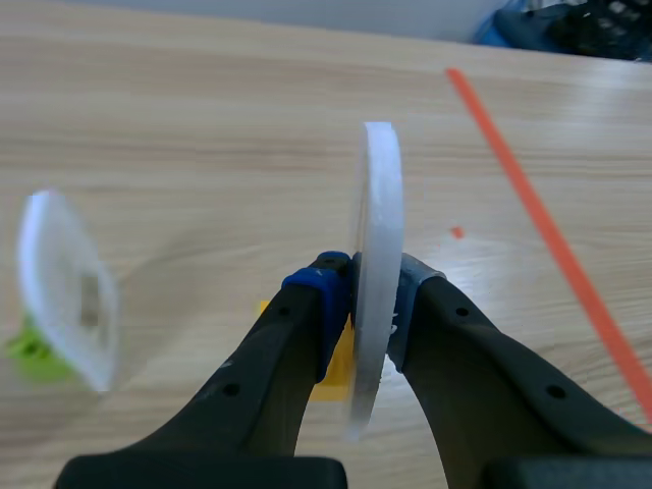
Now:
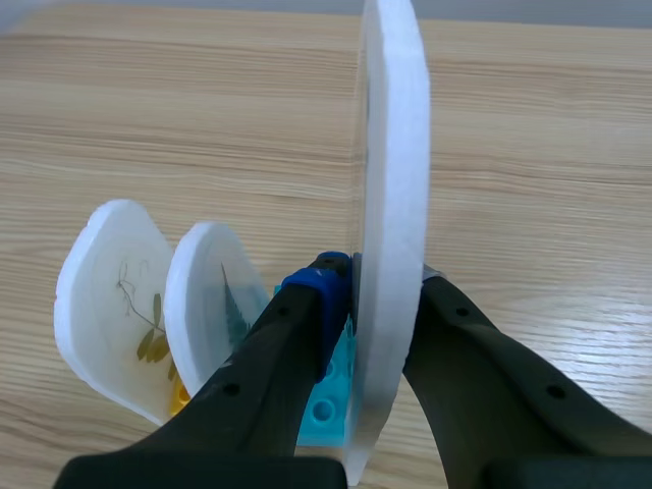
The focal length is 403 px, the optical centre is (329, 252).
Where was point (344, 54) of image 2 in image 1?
[151, 50]
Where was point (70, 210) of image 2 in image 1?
out of view
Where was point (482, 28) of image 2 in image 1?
[278, 28]
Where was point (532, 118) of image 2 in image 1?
[319, 106]
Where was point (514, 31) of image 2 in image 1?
[305, 32]
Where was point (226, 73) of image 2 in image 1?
[22, 67]
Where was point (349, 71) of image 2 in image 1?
[157, 67]
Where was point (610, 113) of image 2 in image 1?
[376, 101]
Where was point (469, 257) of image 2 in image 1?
[269, 220]
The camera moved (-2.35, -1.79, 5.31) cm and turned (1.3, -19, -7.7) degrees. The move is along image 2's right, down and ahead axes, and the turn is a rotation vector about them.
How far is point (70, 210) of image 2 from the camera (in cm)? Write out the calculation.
Same point in image 1: out of view, so can't triangulate
Estimated depth ≈ 24.7 cm
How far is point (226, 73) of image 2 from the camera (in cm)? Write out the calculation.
Same point in image 1: (22, 67)
Lens distortion: small
Without the rotation = (22, 67) rotated by (-1.3, 19, 7.7) degrees = (218, 81)
Shift in x = 218 − 226 = -8 px, too small to triangulate
Estimated depth ≈ 33.1 cm
